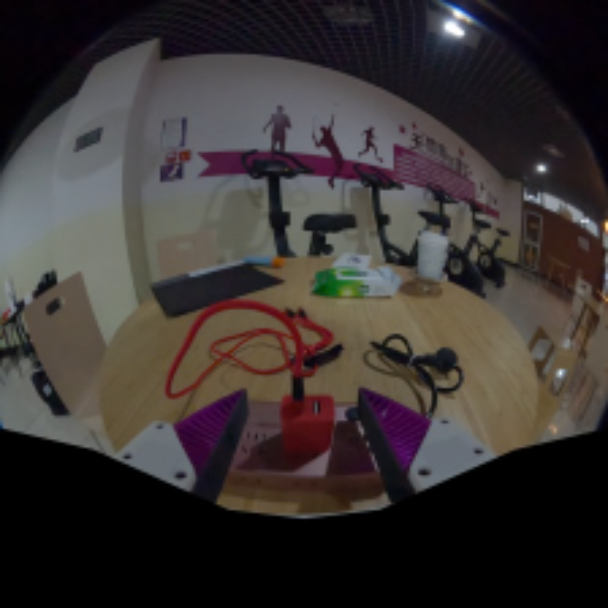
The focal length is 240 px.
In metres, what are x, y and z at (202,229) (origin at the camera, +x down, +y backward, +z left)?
(-0.619, -1.800, 0.855)

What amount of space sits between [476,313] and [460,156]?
4339mm

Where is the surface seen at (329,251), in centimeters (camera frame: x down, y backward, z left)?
(-28.9, -129.6, -14.3)

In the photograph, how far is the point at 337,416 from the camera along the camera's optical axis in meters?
0.199

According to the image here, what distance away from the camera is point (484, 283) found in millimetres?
3248

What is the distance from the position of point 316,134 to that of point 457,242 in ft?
10.135

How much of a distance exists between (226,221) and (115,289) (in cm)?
108.4

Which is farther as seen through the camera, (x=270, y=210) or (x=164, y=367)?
(x=270, y=210)

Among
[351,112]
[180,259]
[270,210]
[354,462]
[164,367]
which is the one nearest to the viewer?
[354,462]

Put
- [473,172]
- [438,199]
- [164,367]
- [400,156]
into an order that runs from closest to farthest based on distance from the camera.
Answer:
1. [164,367]
2. [400,156]
3. [438,199]
4. [473,172]

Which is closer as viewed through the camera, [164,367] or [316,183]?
[164,367]

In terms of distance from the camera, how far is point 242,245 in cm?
201.4

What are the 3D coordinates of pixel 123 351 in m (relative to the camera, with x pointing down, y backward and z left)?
(0.084, -0.316, 0.314)

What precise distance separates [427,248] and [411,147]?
2885 millimetres

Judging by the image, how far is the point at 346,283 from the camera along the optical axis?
540 mm

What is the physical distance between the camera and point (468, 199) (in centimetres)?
332.7

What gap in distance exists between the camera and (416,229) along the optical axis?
9.445 ft

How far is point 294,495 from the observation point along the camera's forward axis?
14.7 centimetres

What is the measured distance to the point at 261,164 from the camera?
1503 millimetres

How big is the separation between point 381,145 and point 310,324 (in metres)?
2.748

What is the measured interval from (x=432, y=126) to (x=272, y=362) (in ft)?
13.304

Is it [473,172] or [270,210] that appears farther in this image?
[473,172]

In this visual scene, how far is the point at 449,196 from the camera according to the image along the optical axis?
2.672 metres
